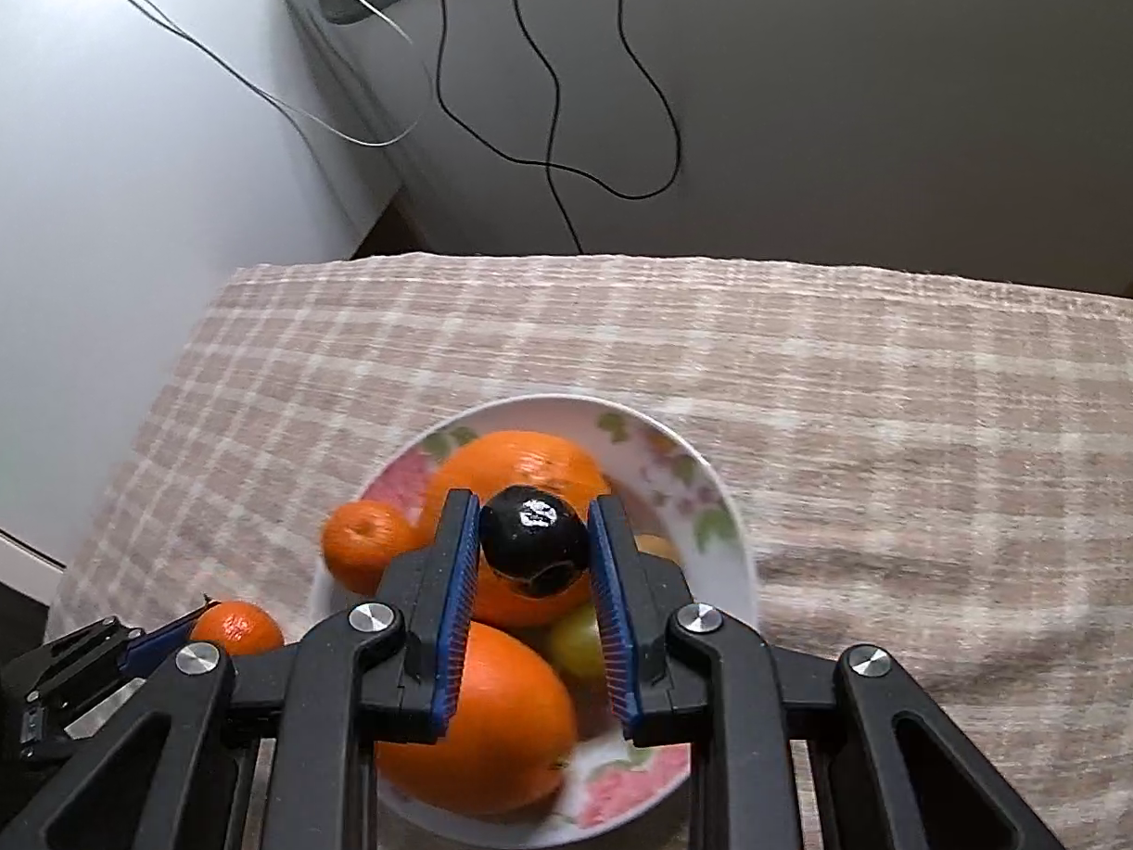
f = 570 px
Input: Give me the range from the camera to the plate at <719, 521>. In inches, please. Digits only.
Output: 7
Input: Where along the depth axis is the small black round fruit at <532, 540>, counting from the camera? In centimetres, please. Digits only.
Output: 11
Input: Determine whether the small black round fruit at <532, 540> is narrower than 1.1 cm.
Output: no
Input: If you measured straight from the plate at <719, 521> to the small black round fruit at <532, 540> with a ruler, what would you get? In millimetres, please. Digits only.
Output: 96
